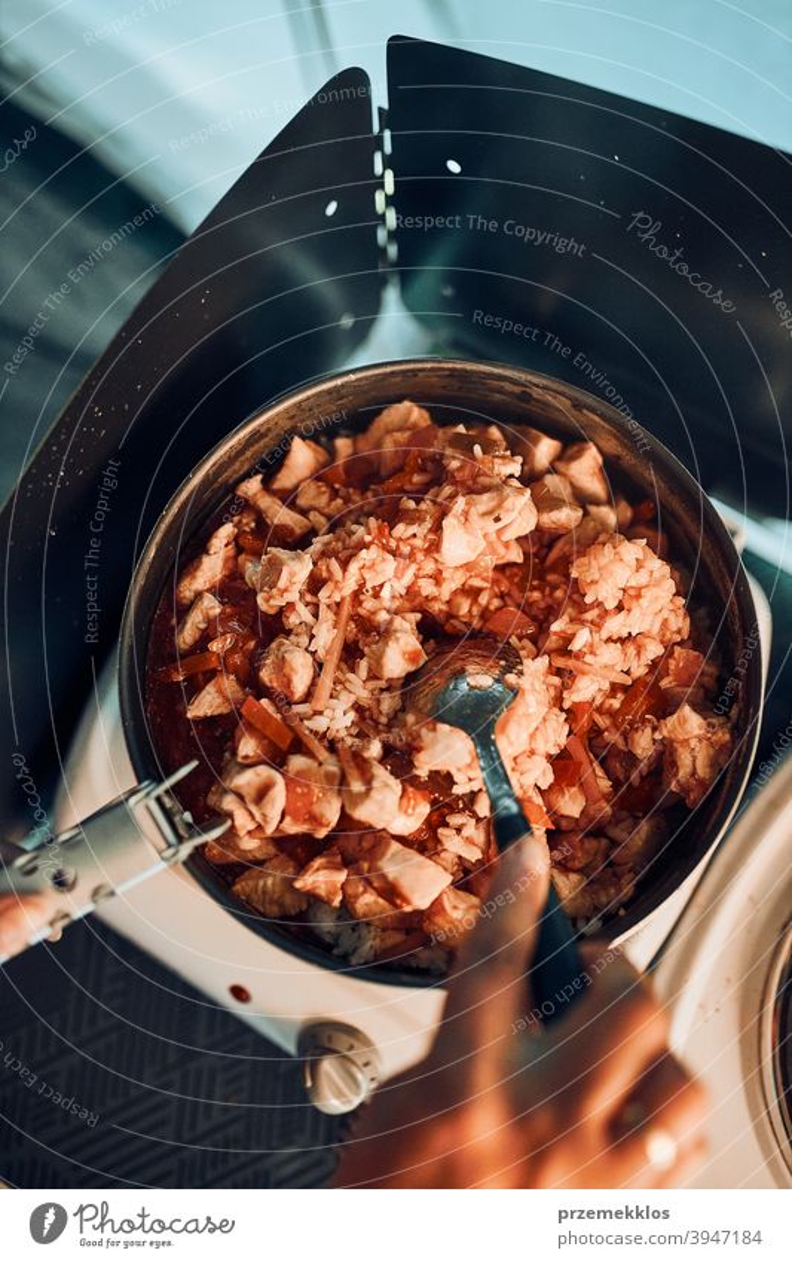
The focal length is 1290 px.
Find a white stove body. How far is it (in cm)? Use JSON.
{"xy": [257, 959], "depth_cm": 42.1}
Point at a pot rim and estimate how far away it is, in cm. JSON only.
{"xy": [324, 397], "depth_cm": 41.5}
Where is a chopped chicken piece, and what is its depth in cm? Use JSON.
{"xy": [693, 752], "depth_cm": 39.7}
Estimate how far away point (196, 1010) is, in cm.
42.9
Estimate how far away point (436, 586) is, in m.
0.403
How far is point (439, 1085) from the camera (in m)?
0.426
